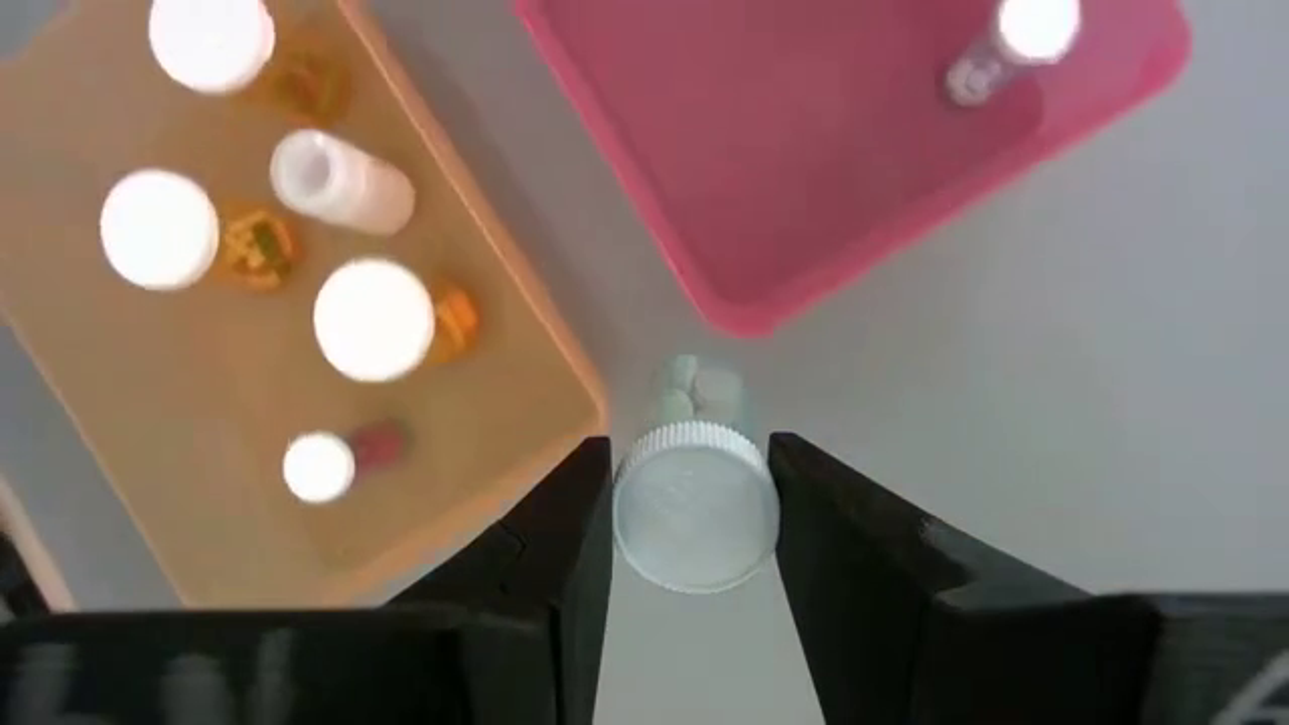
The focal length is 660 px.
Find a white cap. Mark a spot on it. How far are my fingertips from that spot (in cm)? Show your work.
Where the fingertips would meet: pixel (703, 467), depth ~ 10.9 cm
White cap: pixel (695, 496), depth ~ 10.0 cm
Forward = object depth - fingertip depth = 10.0 - 10.9 = -0.9 cm
Right of the fingertips ~ -0.2 cm
Down from the fingertips ~ 0.3 cm
Total distance = sqrt(forward**2 + right**2 + down**2) = sqrt((-0.9)**2 + (-0.2)**2 + 0.3**2) = 1.0 cm
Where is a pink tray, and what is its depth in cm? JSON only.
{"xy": [790, 148], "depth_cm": 29.1}
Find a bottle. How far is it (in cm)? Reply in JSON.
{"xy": [222, 51], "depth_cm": 25.2}
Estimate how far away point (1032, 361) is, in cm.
28.3
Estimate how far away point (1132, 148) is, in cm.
27.5
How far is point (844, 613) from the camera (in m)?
0.075
